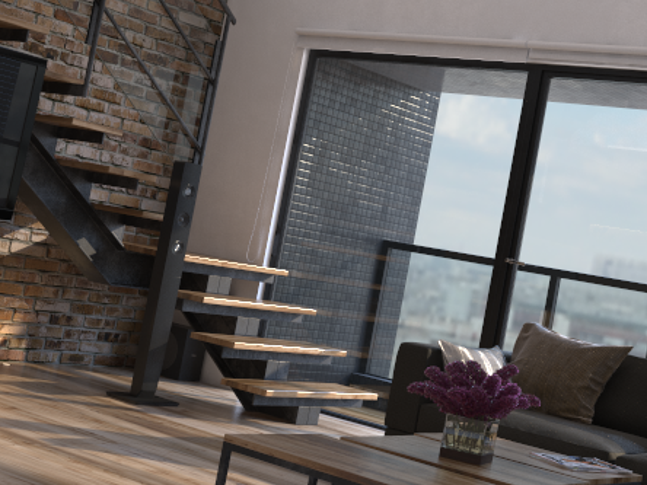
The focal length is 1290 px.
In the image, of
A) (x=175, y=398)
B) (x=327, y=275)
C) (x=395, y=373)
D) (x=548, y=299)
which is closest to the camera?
(x=395, y=373)

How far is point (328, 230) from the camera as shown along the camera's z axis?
7.43m

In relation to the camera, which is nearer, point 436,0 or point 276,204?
point 436,0

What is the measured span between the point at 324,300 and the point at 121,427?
196 centimetres

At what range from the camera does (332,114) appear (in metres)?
7.51

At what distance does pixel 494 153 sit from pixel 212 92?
4.91 feet

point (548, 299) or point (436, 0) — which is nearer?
point (548, 299)

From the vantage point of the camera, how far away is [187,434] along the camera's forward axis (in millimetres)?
5766

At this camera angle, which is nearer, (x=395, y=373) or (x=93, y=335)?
(x=395, y=373)

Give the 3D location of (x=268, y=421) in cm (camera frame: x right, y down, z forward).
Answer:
(-27, 90, 659)

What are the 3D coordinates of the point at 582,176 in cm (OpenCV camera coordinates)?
(130, -33, 643)

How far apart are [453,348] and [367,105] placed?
2361 mm

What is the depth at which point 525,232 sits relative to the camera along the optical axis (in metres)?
6.60

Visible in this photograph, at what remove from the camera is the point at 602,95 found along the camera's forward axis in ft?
21.0

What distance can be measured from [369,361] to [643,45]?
2.28 meters

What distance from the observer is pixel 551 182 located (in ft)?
21.4

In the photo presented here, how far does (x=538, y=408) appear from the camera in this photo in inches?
218

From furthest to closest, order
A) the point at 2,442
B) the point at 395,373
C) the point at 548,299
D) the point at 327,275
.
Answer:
the point at 327,275 → the point at 548,299 → the point at 395,373 → the point at 2,442

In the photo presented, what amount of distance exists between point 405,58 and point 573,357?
92.5 inches

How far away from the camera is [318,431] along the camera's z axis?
652 cm

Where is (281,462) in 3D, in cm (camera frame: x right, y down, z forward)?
(-11, 58, 346)

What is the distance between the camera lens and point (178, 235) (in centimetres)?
656

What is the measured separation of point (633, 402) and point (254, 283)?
9.28 feet
